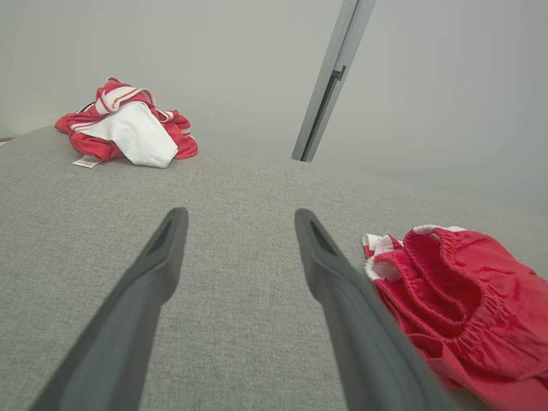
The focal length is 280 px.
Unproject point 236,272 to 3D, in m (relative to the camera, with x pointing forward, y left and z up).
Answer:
(0.243, 0.033, -0.058)

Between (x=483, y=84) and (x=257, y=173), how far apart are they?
0.673 meters

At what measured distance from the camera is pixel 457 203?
498mm

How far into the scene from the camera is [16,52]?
1.941 feet

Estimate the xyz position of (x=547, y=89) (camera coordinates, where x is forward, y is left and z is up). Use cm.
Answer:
(71.8, -69.2, 29.4)

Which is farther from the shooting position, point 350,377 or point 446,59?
point 446,59

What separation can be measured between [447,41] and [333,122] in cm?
30.8

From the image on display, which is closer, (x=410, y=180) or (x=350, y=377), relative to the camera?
(x=350, y=377)

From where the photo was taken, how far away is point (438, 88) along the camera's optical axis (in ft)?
2.332

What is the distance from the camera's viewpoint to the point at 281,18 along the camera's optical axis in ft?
1.988

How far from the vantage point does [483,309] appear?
0.197 m

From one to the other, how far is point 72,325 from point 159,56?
644mm

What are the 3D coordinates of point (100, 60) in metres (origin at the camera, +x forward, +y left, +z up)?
(0.620, 0.417, 0.350)

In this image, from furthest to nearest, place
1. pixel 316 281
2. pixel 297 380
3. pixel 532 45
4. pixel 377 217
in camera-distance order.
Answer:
pixel 532 45 > pixel 377 217 > pixel 297 380 > pixel 316 281

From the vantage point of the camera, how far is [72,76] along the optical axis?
0.635 meters

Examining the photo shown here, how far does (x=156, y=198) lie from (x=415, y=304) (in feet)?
0.857

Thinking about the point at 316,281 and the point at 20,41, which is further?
the point at 20,41

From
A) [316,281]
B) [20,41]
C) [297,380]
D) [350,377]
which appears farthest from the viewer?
[20,41]

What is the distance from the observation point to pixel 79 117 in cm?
33.0

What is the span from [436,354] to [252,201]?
220 mm

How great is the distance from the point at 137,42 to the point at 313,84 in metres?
0.429

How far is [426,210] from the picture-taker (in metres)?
0.432

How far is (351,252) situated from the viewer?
0.300 meters
